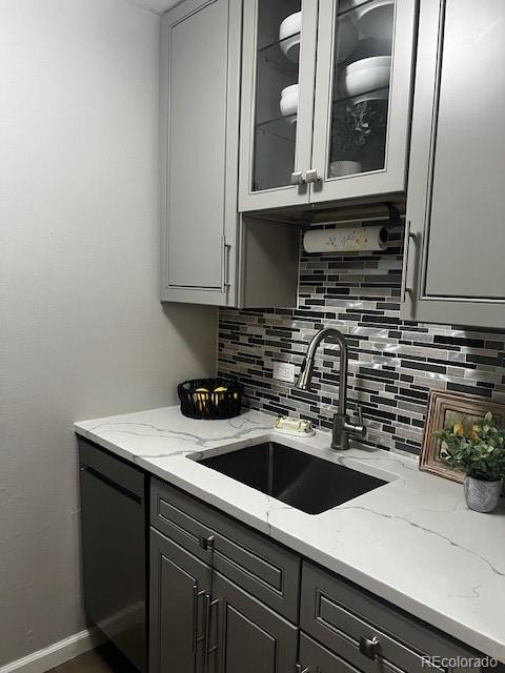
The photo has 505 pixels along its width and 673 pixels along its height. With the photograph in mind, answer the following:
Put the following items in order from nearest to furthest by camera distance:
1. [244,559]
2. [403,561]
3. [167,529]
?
1. [403,561]
2. [244,559]
3. [167,529]

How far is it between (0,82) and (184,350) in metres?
1.18

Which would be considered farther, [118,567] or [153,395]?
[153,395]

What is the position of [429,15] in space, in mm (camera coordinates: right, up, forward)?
(409, 742, 1118)

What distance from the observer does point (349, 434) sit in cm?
163

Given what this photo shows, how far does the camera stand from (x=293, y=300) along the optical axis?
189cm

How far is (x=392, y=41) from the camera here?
1.19 m

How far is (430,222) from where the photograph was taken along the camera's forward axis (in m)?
1.15

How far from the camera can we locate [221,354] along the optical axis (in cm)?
225

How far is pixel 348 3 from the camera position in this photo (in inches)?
51.3

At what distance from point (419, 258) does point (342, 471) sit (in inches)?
29.1

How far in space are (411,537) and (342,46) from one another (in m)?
1.27

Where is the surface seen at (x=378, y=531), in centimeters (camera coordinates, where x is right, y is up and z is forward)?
(28, -44, 108)

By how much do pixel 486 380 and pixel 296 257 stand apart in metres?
0.83

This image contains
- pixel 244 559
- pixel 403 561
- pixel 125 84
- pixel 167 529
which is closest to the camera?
pixel 403 561

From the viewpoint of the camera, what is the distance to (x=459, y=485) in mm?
1362

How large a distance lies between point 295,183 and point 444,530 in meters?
1.01

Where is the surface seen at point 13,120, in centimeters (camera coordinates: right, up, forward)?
(-79, 71, 160)

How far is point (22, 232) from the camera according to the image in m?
1.65

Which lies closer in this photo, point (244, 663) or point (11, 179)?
point (244, 663)

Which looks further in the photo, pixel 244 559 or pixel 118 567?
pixel 118 567

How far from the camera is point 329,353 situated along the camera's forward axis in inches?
70.7

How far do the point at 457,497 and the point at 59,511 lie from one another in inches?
55.8
